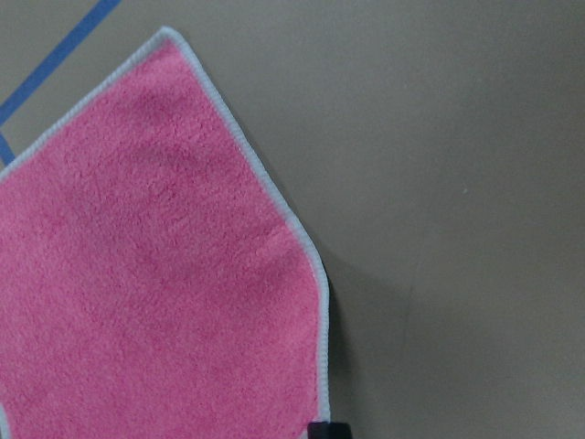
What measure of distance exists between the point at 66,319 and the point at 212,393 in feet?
0.35

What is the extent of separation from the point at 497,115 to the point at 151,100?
0.18m

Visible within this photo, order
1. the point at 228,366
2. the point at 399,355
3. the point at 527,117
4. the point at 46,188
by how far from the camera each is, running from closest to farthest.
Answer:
the point at 527,117 → the point at 399,355 → the point at 228,366 → the point at 46,188

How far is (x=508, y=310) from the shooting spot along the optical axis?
20.2cm

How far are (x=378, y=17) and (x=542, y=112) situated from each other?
0.293ft

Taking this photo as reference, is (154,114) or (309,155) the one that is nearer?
(309,155)

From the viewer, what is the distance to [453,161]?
0.20 meters

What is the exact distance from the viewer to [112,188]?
0.25 meters

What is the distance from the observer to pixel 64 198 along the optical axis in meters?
0.26

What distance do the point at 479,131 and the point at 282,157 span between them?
9.8 cm

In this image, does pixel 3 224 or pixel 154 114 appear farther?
pixel 3 224

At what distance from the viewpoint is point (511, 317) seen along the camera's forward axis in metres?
0.20

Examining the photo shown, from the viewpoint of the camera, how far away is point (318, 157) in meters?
0.22

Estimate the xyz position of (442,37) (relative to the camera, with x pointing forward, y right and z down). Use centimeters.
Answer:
(20.2, 7.2, -8.6)

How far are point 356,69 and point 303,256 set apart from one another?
100 mm

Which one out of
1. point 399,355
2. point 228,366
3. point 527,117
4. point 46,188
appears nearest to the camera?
point 527,117

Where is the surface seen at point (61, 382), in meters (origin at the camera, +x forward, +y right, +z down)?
(0.270, -0.148, 0.106)

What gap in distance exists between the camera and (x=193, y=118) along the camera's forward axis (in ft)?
0.78

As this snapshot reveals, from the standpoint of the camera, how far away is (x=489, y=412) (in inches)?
8.16

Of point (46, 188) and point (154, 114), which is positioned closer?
point (154, 114)

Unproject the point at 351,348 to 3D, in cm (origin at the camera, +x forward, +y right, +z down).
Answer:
(22.3, 3.1, 6.9)

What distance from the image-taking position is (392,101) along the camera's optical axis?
21.0 cm

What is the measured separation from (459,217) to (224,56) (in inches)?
5.91
